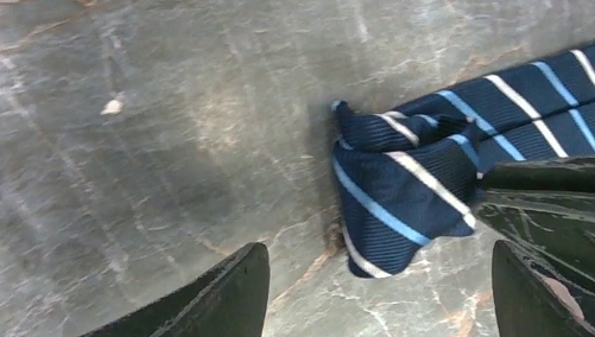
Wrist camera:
measured depth of the surface at (279, 247):
17 centimeters.
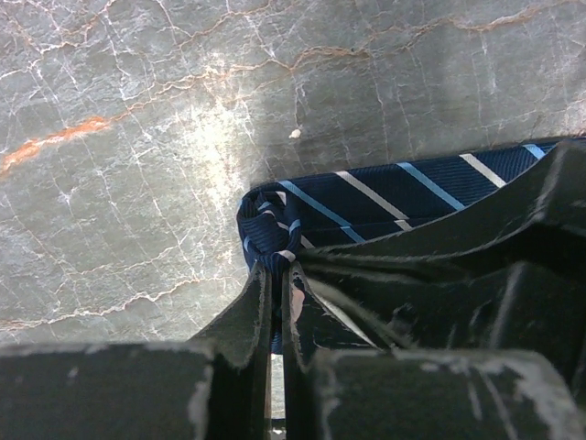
measured depth of the surface at (452, 103):
16 centimeters.
